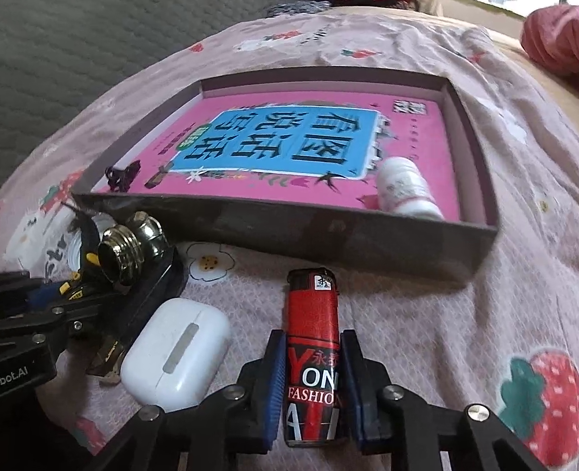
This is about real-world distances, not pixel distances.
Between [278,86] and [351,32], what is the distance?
0.39 meters

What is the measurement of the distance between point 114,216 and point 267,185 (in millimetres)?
116

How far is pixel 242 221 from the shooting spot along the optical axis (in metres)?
0.14

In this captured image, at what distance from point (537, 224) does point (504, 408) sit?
13.0 cm

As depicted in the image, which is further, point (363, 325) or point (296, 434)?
point (363, 325)

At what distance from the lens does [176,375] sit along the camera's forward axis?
0.10 m

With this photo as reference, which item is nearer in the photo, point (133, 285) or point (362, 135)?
point (133, 285)

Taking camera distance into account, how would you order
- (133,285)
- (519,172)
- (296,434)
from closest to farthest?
1. (296,434)
2. (133,285)
3. (519,172)

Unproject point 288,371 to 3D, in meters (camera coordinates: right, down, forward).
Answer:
(-0.001, 0.054, 0.103)

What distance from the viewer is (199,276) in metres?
0.15

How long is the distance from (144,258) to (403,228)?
5.21 inches

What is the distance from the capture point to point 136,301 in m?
0.13

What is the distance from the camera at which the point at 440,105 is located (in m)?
0.23

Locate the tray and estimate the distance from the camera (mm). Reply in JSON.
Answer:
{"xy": [272, 229], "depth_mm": 135}

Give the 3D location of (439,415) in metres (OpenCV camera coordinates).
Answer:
(0.043, 0.052, 0.061)

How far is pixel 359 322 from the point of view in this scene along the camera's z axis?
0.397 ft

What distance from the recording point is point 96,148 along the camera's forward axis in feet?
1.05

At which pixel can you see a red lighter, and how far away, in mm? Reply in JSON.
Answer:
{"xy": [313, 349], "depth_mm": 105}

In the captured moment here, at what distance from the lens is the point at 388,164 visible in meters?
0.14
